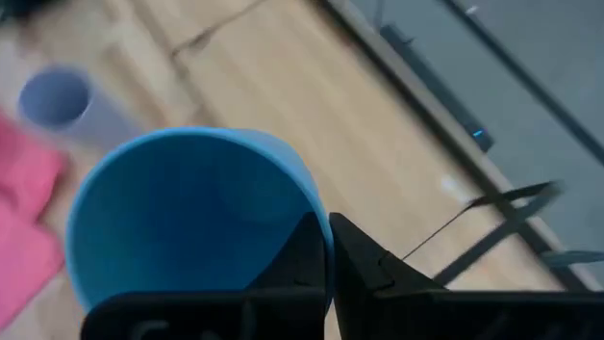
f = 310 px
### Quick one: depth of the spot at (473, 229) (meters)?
0.436 m

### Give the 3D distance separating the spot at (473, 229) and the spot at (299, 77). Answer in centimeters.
32.4 cm

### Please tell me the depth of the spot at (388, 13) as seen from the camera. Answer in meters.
1.457 m

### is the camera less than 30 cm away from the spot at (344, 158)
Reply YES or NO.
NO

